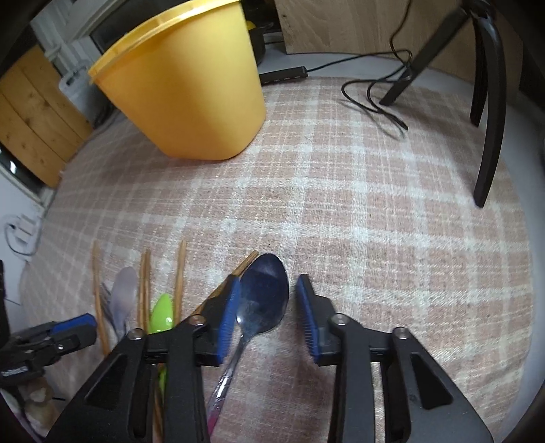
1. Which is nearer to us in this shot, the surface at (x=393, y=302) or the surface at (x=330, y=181)?
surface at (x=393, y=302)
2. What's the range from the camera to the surface at (x=396, y=334)? Answer in meters. Number only.
0.065
3. Which is farther away in this picture, the surface at (x=379, y=166) or the surface at (x=267, y=166)?
surface at (x=267, y=166)
4. Depth of the surface at (x=244, y=202) from the viewer? Answer in meters. Number only.
0.165
5. is the surface at (x=280, y=92) closer than 0.1 meters to the camera
Reply YES or NO.
NO
